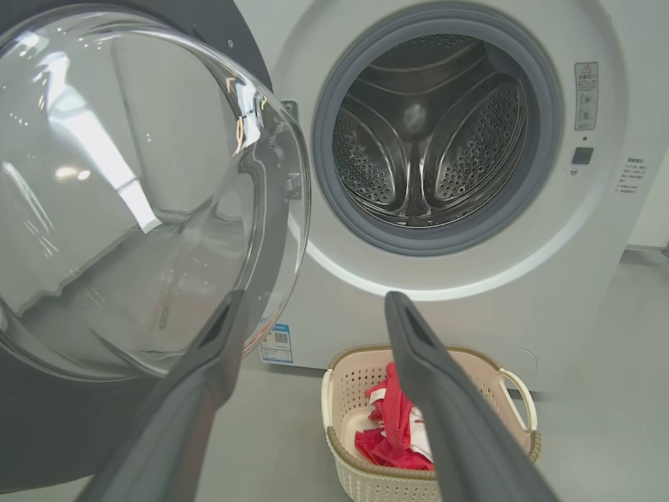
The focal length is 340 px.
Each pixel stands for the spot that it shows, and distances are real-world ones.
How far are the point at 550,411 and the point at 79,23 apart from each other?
2.839 ft

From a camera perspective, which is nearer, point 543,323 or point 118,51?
point 118,51

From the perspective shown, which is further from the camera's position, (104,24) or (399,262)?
(399,262)

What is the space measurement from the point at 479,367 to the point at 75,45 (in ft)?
1.947

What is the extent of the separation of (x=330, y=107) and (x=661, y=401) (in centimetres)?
93.0

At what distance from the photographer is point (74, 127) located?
0.183 m

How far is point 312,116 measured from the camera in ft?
1.578

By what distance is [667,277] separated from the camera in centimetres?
111.7

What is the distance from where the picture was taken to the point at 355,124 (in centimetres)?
50.1

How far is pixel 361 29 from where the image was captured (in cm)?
44.2

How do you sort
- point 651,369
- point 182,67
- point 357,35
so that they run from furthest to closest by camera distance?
point 651,369
point 357,35
point 182,67

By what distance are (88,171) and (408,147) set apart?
417mm

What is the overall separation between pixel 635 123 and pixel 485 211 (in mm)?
195

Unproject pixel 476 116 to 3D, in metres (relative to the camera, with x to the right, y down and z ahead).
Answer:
(0.192, -0.182, 0.472)

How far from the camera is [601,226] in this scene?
0.462 m

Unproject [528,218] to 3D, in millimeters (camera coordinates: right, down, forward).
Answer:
(276, -45, 489)

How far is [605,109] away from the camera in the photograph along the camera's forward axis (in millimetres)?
410

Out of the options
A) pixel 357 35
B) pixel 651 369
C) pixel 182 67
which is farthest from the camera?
pixel 651 369

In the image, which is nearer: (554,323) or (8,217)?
(8,217)

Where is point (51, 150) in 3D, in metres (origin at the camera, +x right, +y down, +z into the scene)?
(-0.151, -0.054, 0.174)

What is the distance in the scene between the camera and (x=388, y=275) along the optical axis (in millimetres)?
562

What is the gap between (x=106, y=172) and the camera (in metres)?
0.199

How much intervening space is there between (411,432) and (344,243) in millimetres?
297
